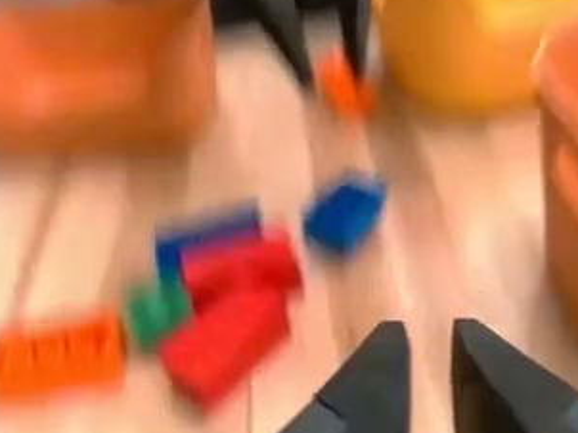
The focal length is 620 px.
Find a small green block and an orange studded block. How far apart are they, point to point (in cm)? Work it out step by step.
Small green block: at (157, 309), depth ≈ 32.3 cm
Orange studded block: at (64, 355), depth ≈ 30.3 cm
Gap in the image plane ≈ 4.5 cm
Depth gap = 32.3 − 30.3 = 2.0 cm
Distance = √(gap in the image plane² + depth gap²) = √(4.5² + 2.0²) = 4.9 cm
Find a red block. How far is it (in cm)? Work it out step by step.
Location: (217, 347)
Opposite edges: (177, 387), (275, 289)
Apparent size = √((275 − 177)² + (387 − 289)²) = 139 px
True size ≈ 6.5 cm
Depth = focal length × true size / apparent size = 620 × 6.5 / 139 = 29.0 cm
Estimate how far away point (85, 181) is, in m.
0.453
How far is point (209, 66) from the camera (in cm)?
49.7
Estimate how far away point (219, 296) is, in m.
0.329
